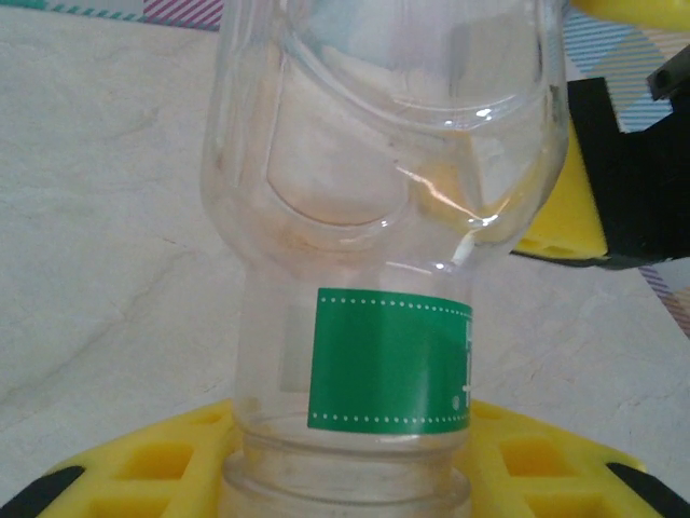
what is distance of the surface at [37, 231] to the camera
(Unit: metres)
0.283
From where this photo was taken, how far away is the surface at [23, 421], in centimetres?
23.0
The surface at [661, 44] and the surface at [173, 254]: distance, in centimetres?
70.1
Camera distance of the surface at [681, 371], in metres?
0.507
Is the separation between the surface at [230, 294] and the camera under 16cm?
no
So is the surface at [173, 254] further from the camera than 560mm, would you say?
no
